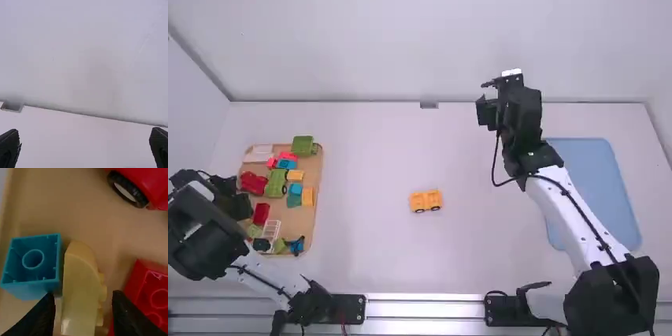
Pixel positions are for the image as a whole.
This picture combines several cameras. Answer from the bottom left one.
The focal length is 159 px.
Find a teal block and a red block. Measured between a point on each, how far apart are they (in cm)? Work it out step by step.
Teal block: pixel (33, 259), depth ≈ 9.3 cm
Red block: pixel (161, 294), depth ≈ 9.7 cm
Offset across the image ≈ 8.0 cm
Depth offset = 9.7 − 9.3 = 0.4 cm
Straight-line distance = √(offset across the image² + depth offset²) = √(8.0² + 0.4²) = 8.0 cm
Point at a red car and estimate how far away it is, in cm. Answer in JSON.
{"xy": [149, 172], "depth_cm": 7.2}
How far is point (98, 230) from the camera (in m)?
0.110
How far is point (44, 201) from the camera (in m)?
0.106
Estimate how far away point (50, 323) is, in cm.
8.4
